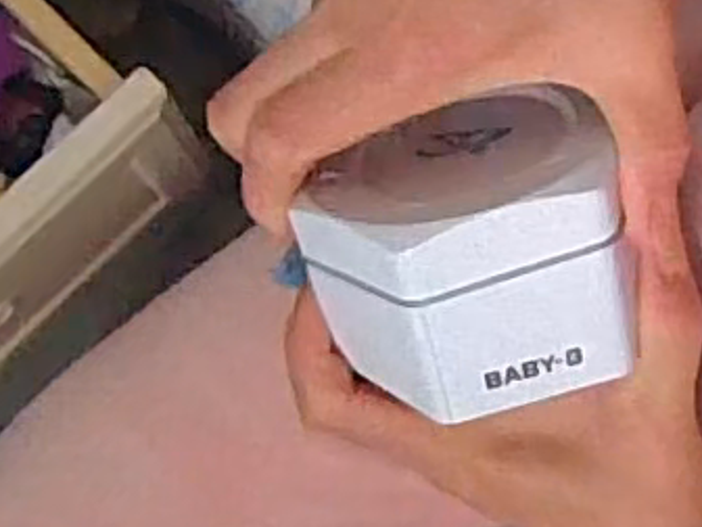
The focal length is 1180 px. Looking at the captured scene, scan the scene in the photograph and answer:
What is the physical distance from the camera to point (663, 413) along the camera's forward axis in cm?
31.4

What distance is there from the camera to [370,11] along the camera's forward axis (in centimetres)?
29.4

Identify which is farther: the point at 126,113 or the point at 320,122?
the point at 126,113

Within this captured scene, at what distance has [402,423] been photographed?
33.7 centimetres

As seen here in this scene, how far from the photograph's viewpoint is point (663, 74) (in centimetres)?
28.6

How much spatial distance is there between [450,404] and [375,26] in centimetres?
9.9

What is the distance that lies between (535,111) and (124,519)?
0.232m

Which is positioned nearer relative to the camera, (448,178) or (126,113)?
(448,178)

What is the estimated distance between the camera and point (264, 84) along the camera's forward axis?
12.20 inches

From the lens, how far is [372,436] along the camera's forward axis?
33.7 centimetres

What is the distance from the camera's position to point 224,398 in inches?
17.17

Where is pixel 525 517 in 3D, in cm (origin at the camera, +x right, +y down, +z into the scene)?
(5.0, 7.3, 33.5)

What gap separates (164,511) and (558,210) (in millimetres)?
229

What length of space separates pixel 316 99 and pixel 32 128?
12.86 inches

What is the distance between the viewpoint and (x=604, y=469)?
32.5 cm

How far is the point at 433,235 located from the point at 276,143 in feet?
0.162

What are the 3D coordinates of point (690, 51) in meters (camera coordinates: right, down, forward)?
(0.119, -0.074, 0.407)

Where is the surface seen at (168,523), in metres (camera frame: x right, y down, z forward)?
(-0.069, 0.099, 0.448)

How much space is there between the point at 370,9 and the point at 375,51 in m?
0.012

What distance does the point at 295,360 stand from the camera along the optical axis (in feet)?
1.121
